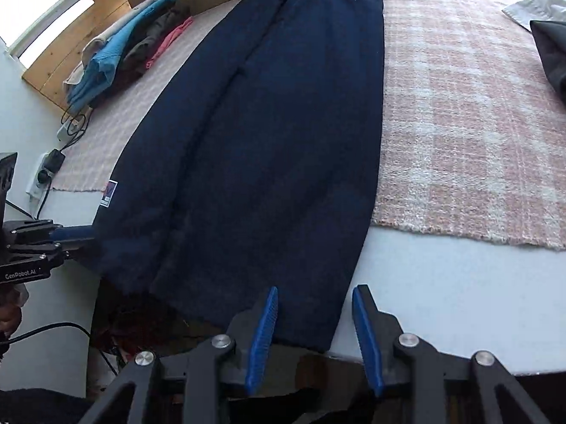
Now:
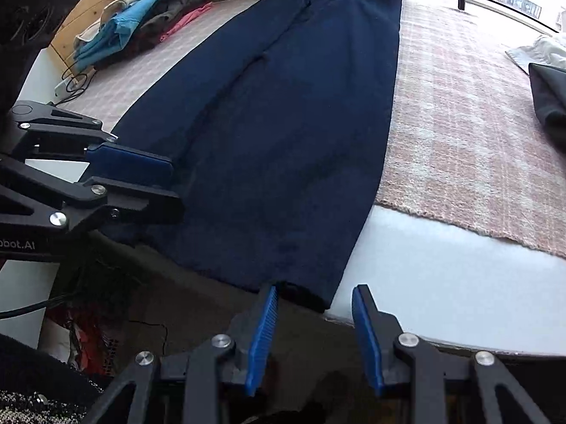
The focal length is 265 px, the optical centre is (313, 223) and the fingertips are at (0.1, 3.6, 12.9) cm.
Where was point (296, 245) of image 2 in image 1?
[294, 287]
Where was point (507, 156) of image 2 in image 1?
[521, 139]
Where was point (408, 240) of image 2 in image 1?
[413, 264]
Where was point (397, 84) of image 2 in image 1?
[387, 73]
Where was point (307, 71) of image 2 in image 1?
[286, 77]
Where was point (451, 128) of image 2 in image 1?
[454, 116]
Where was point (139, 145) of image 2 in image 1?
[136, 190]
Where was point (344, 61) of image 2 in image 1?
[325, 57]
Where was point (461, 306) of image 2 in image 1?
[478, 328]
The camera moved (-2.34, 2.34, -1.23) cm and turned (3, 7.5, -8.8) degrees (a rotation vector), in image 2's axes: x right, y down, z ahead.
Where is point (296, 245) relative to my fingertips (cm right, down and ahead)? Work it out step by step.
In image 1: (294, 287)
Lens distortion: small
Corrected for the turn = (294, 287) rotated by (-3, -7.5, 8.8) degrees = (247, 297)
Disparity in y = 297 − 245 = 52 px
Pixels from centre = 297 − 223 = 74 px
Depth = (focal length × move down − pixels from centre × move ahead) / disparity = (265 × 2.34 − 74 × (-1.23)) / 52 = (620.1 − (-91.02)) / 52 = 711.12 / 52 = 13.7 cm
Right of the camera = (x − centre x) × depth / focal length = (296 − 313) × 13.7 / 265 = -0.9 cm
Down from the camera = (y − centre y) × depth / focal length = (245 − 223) × 13.7 / 265 = 1.1 cm
Offset = (right, down, depth) − fingertips = (-0.9, 1.1, 13.7) − (0.1, 3.6, 12.9) = (-1.0, -2.5, 0.8) cm
Between the fingers? no
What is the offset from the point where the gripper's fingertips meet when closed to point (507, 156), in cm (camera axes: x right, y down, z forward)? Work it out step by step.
In image 1: (521, 139)
Lens distortion: too large to triangulate
Depth ≈ 15.9 cm
Right of the camera ≈ 15.0 cm
Down from the camera ≈ -5.2 cm
Offset = (right, down, depth) − fingertips = (15.0, -5.2, 15.9) − (0.1, 3.6, 12.9) = (14.9, -8.8, 3.0) cm
Between the fingers? no
